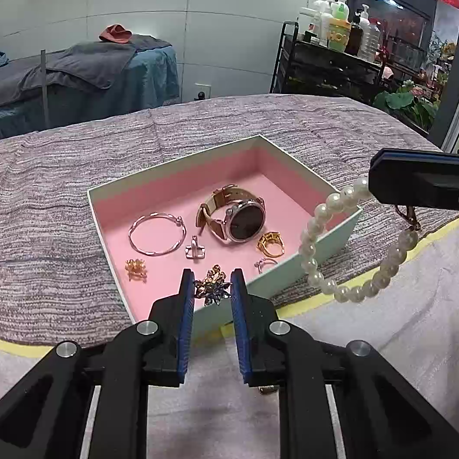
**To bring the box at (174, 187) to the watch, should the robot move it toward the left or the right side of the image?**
right

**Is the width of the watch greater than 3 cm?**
Yep

